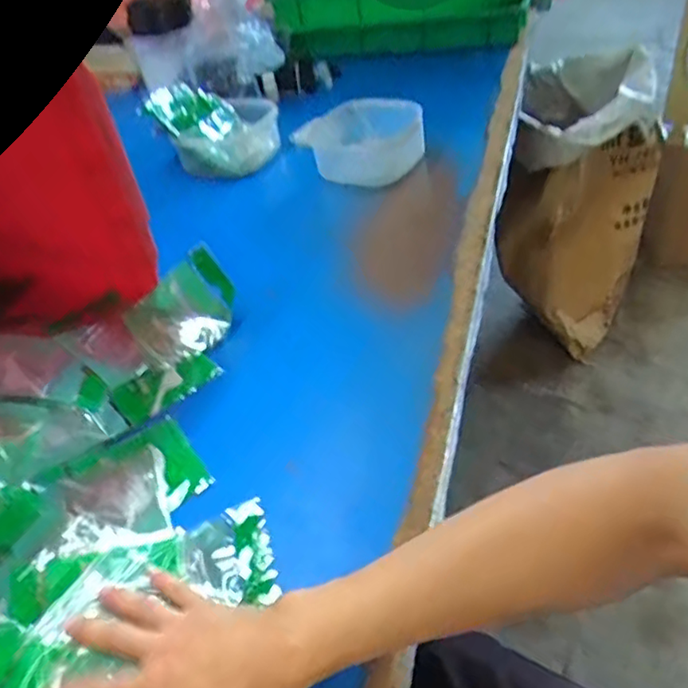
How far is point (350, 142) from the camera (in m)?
1.03
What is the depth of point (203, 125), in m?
1.06
